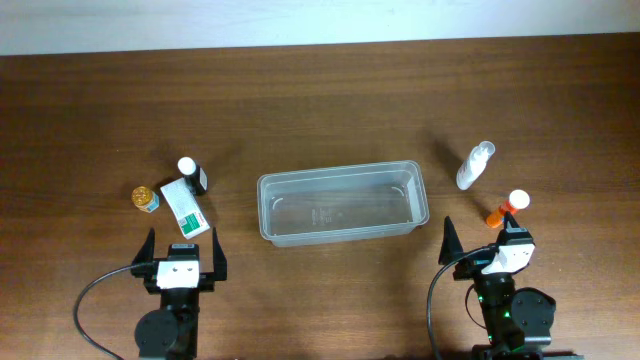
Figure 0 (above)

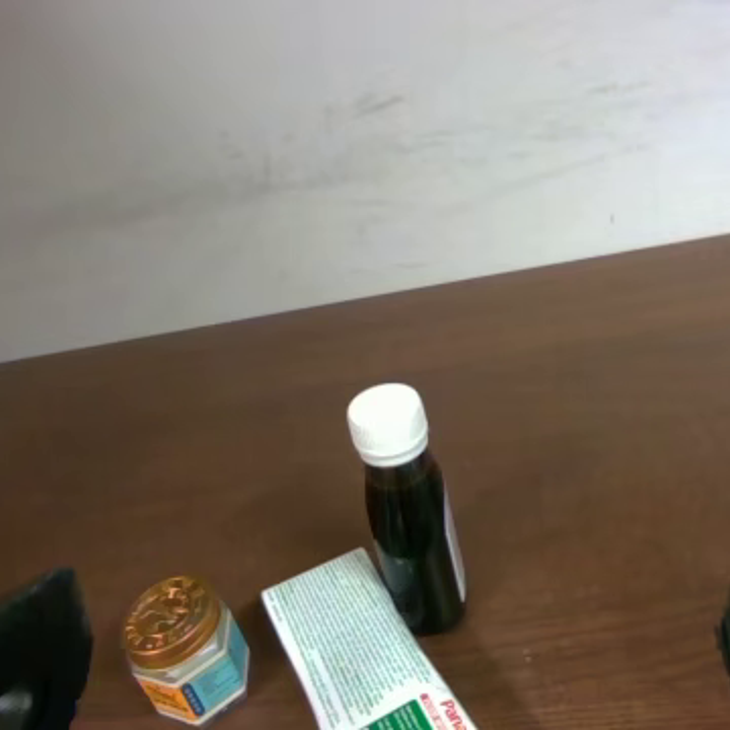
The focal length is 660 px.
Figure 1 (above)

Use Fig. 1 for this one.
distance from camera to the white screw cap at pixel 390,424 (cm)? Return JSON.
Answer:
{"answer_cm": 24.9}
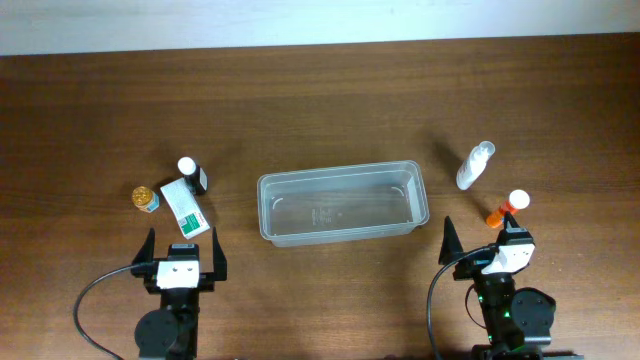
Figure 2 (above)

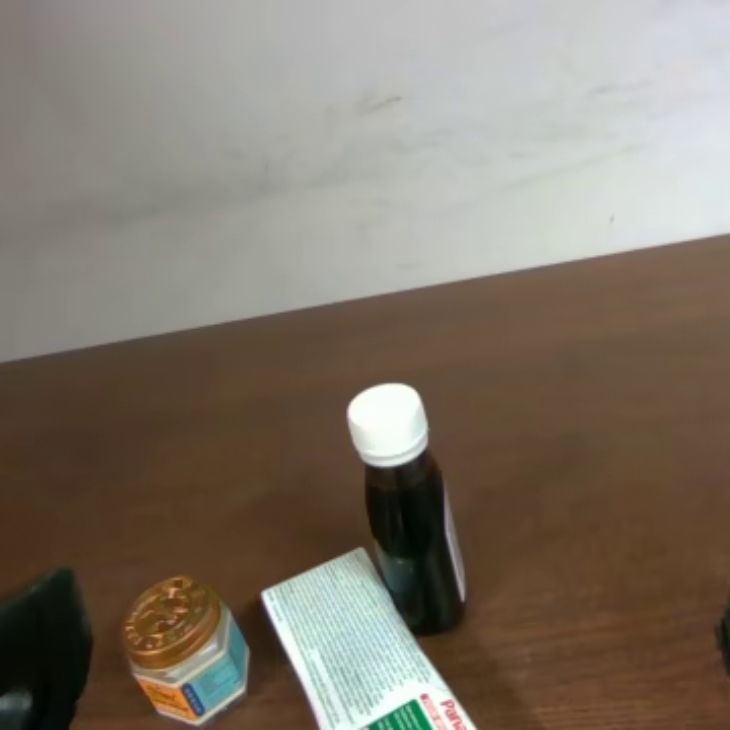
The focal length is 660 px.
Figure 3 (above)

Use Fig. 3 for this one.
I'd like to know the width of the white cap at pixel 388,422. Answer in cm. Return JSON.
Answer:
{"answer_cm": 2.9}
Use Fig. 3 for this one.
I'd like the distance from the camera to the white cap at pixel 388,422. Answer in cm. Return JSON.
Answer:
{"answer_cm": 25.0}
